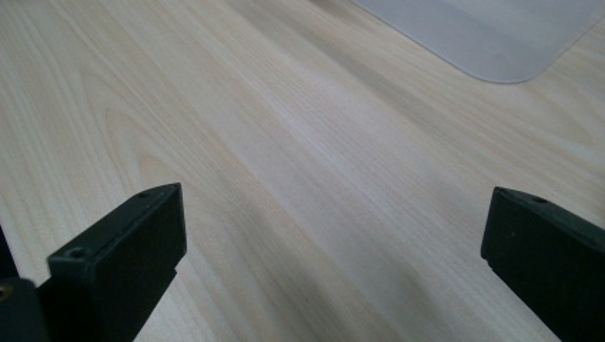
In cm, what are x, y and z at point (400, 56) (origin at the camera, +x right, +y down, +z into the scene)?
(5.8, -6.7, 18.2)

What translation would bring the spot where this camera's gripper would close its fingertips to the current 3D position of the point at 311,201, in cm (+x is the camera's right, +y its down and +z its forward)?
(-0.4, 0.8, 3.1)

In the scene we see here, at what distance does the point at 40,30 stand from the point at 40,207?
0.471ft

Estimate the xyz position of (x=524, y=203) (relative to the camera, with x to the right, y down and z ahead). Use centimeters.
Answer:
(5.4, 0.8, 7.5)

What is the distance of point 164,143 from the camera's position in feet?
0.538

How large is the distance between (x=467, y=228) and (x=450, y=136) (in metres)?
0.048

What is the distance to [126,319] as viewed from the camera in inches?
2.44

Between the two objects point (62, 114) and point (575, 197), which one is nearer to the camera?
point (575, 197)

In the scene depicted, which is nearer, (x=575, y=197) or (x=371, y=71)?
(x=575, y=197)

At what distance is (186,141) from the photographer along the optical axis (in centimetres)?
16.3

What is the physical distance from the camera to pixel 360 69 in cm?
17.9

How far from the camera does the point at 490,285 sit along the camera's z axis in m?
0.122

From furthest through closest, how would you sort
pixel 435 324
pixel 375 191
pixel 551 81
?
pixel 551 81 → pixel 375 191 → pixel 435 324

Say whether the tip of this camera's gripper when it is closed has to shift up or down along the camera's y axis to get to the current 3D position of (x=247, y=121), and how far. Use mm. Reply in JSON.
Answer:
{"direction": "up", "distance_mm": 33}

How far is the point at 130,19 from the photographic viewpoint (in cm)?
21.5

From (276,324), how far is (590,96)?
0.192m

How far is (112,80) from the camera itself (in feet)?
0.616

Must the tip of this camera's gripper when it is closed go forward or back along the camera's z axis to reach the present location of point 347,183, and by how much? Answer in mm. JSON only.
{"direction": "forward", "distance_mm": 34}

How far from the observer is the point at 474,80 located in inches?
6.69

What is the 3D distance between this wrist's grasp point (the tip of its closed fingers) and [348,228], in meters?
0.033

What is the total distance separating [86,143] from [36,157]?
2.7cm

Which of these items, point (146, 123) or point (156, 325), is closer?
point (156, 325)

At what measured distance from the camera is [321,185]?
146mm

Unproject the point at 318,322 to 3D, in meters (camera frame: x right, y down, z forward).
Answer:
(0.007, 0.059, 0.120)

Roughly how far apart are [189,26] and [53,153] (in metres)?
0.113

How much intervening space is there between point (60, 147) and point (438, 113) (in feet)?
0.667

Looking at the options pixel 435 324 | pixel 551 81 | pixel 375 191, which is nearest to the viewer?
pixel 435 324
